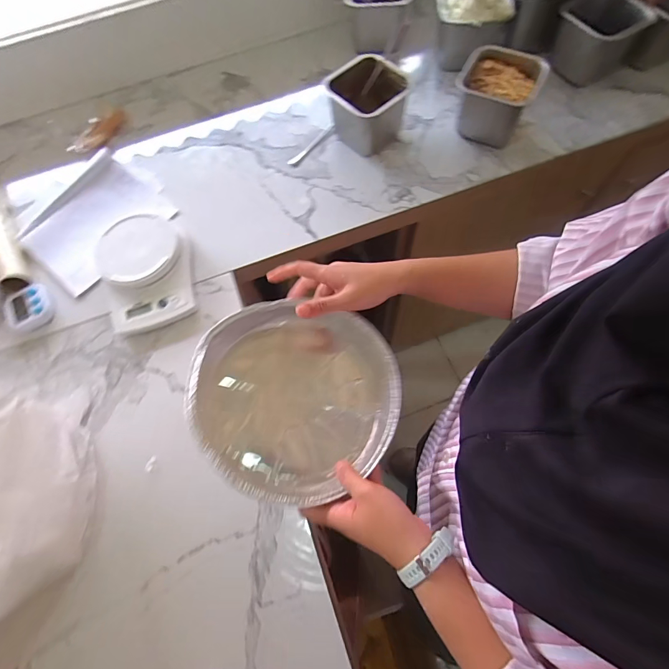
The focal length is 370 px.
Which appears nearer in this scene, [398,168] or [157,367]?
[157,367]

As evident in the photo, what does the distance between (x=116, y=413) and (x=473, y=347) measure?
109.2cm

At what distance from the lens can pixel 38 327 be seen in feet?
1.834

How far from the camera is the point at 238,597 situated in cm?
42.3

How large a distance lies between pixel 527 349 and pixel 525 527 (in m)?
0.111

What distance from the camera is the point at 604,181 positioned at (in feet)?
2.411

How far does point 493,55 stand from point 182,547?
2.729 feet

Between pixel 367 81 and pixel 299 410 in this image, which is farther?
pixel 367 81

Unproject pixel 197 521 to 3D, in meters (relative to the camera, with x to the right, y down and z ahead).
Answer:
(-0.166, 0.226, 0.452)

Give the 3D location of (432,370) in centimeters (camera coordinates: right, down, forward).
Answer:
(34.0, 12.6, 129.0)

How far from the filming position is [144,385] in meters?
0.524

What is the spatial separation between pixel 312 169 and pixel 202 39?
40.0cm

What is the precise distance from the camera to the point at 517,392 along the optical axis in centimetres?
23.8

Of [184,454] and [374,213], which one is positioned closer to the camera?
[184,454]

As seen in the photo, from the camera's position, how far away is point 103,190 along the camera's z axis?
2.088ft

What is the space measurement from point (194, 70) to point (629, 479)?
3.123 ft

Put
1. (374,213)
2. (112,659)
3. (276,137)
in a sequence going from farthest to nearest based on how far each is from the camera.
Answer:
(276,137) > (374,213) > (112,659)

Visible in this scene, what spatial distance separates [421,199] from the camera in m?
0.606

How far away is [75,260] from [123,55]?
0.476 m

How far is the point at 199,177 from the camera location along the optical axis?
656mm

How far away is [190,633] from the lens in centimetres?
40.7

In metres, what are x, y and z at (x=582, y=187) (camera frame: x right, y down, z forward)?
(0.495, -0.293, 0.744)

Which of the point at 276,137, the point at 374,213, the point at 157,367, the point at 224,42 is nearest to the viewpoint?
the point at 157,367
